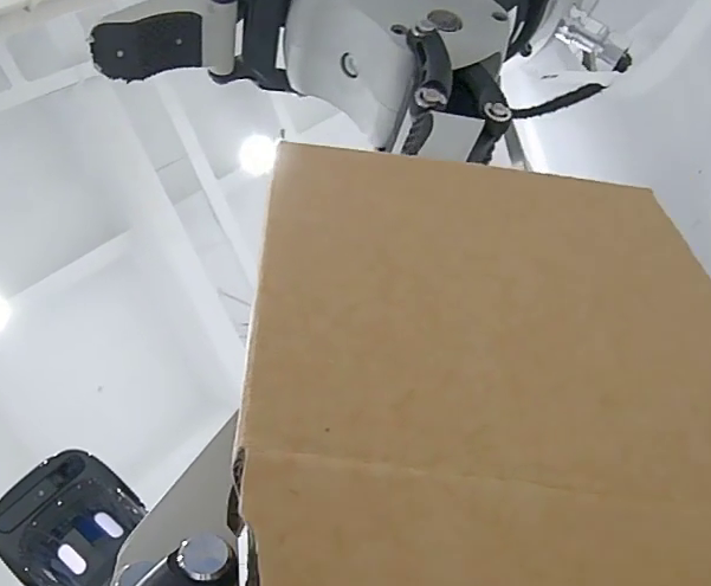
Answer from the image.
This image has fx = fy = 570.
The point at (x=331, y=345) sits 9.1 cm from the camera.
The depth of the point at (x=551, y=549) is 7.2 cm.
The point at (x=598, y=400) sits 9.3 cm from the camera.
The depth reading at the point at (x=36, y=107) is 324.6 cm.
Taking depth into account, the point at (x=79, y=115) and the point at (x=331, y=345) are 379.6 cm apart.
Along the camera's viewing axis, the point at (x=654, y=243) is 12.6 cm out.
